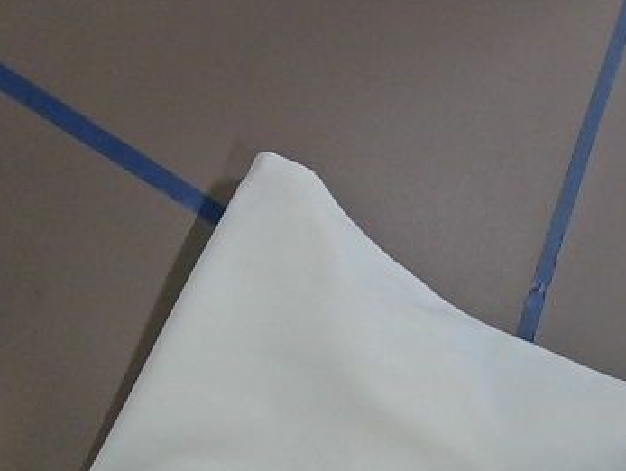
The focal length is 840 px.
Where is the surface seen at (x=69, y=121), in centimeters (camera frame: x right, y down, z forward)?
(-9.8, -4.5, 34.0)

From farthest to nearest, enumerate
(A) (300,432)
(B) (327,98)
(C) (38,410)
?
(B) (327,98) > (A) (300,432) > (C) (38,410)

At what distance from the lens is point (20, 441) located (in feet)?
0.95

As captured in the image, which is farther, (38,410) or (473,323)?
(473,323)

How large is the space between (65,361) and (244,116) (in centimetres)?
13.5

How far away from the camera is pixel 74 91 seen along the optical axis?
0.35 m

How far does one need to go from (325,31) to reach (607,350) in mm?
207

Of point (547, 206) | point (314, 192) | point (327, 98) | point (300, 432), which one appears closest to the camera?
point (300, 432)

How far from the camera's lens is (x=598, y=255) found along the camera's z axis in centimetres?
43.4

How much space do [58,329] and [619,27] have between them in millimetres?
370

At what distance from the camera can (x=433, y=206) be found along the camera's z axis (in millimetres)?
400

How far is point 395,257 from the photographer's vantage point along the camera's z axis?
1.252ft

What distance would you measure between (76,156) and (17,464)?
123 mm

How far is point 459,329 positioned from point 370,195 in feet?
0.24

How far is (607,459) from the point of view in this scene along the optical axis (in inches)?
15.23

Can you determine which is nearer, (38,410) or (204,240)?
(38,410)

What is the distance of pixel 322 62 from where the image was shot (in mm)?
403

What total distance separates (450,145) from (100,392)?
0.21 meters

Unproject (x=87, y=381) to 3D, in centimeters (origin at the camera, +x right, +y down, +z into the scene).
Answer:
(-8.4, 5.4, 30.7)

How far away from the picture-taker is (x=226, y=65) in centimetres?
38.1

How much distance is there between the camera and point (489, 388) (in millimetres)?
374

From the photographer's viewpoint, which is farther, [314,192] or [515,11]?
[515,11]

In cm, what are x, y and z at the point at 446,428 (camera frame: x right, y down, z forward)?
(5.8, 8.3, 35.8)
